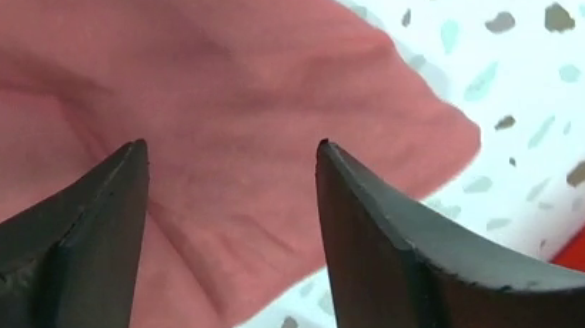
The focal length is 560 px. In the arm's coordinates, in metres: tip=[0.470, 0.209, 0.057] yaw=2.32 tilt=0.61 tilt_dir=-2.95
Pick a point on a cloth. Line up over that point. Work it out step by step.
Cloth: at (0, 3)
Spot straight below the gripper: (188, 96)
Gap right in the image ≈ -0.052 m
Gap up in the image ≈ 0.036 m
Image right, in the arm's axes = (cos(yaw), sin(yaw)) = (cos(2.32), sin(2.32)) = (-0.681, 0.732)
Image up, in the arm's axes = (-sin(yaw), cos(yaw)) = (-0.732, -0.681)
Move = gap right · image right + gap up · image up = -0.052 · (-0.681, 0.732) + 0.036 · (-0.732, -0.681) = (0.009, -0.063) m
Target = tip + move = (0.470, 0.209) + (0.009, -0.063) = (0.479, 0.146) m
Length of the move = √(0.009² + (-0.063)²) = 0.064 m
Lined up already (within 0.02 m)? 0.064 ≥ 0.02, so no
